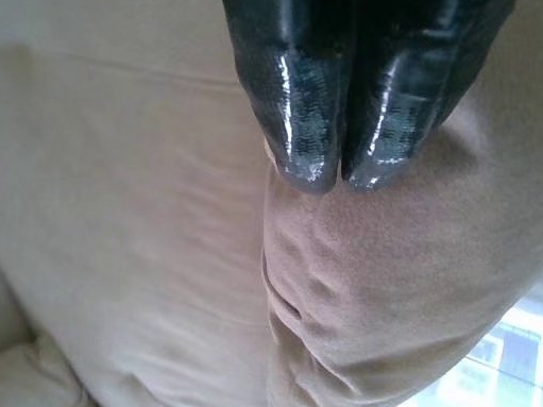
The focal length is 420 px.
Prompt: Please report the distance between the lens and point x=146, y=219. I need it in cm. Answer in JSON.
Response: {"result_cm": 45}

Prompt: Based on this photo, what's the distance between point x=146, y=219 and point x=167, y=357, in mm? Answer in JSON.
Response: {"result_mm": 248}

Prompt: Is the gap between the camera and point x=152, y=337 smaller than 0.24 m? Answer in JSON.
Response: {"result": false}

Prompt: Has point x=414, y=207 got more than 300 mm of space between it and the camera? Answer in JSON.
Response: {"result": false}

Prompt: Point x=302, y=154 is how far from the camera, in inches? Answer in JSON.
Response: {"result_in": 3}

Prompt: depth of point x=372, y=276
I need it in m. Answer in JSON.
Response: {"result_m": 0.13}

